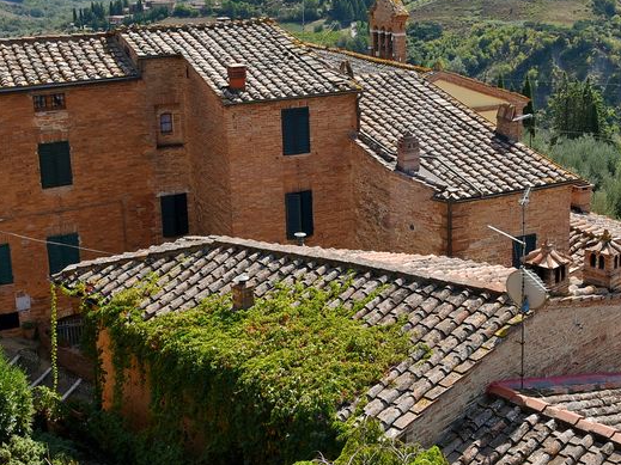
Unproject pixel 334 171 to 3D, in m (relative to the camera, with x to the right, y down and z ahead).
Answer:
(0.62, -1.55, 23.01)

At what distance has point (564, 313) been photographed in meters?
12.1

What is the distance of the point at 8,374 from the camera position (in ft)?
46.5

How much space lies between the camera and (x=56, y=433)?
50.0ft

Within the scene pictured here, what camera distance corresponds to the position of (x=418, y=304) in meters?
12.4

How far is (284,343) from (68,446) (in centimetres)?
448

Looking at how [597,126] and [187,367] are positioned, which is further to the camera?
[597,126]

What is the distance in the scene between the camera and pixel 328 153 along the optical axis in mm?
22781

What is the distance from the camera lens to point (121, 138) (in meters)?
23.9

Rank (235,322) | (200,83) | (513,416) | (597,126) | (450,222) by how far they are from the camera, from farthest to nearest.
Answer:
(597,126)
(200,83)
(450,222)
(235,322)
(513,416)

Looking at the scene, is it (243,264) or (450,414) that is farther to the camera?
(243,264)

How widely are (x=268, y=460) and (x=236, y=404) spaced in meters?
0.78

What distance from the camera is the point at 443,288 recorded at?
41.3 ft

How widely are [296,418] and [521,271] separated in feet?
10.9

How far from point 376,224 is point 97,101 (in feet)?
25.6

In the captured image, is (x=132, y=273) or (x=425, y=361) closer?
(x=425, y=361)

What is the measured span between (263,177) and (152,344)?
9.89m

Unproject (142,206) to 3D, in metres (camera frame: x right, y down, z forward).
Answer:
(-4.42, -0.73, 24.76)

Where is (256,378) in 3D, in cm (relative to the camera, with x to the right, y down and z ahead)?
(-63, 175, 1135)

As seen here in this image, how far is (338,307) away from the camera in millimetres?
12802

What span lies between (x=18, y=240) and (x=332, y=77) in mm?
8862

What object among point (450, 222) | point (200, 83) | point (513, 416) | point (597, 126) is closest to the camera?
point (513, 416)

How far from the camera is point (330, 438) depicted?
1059cm
